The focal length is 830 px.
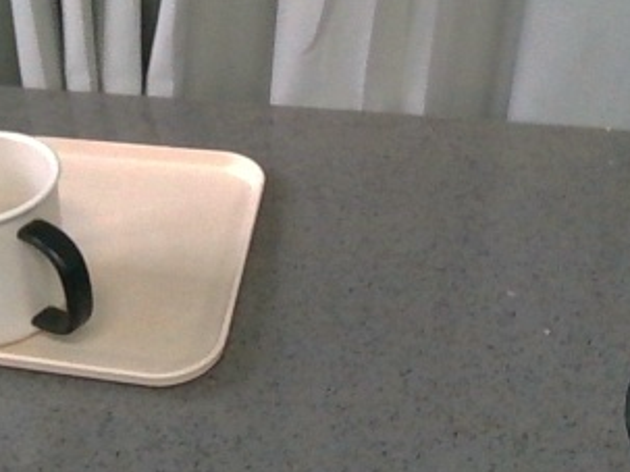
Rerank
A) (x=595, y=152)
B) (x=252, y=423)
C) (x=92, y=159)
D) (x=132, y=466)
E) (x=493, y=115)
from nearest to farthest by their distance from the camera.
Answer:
(x=132, y=466)
(x=252, y=423)
(x=92, y=159)
(x=595, y=152)
(x=493, y=115)

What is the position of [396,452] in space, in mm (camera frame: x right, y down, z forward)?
(37, 101, 398)

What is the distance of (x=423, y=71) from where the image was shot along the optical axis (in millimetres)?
655

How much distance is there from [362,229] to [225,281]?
105 millimetres

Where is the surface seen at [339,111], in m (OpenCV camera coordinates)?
(0.019, -0.103, 0.682)

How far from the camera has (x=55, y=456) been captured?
0.38 metres

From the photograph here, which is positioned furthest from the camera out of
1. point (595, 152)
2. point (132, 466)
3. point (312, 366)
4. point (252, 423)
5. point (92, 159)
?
point (595, 152)

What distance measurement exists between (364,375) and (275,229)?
13.8 centimetres

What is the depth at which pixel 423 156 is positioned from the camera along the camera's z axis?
24.70 inches

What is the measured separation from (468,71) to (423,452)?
0.37 meters

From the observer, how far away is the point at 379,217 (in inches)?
21.98

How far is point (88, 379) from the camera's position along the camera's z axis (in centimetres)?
42.2

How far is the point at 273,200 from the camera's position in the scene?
568 mm

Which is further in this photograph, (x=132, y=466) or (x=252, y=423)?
(x=252, y=423)

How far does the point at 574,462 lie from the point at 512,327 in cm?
9.2

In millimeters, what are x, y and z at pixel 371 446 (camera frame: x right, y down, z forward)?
(25, 99, 401)

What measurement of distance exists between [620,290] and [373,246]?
145mm

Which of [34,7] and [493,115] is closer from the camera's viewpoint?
[34,7]

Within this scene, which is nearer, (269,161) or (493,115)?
(269,161)

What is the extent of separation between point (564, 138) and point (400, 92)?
130 millimetres

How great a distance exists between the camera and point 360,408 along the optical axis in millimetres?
419

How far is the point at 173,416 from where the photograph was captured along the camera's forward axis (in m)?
0.41

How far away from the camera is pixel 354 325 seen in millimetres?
469
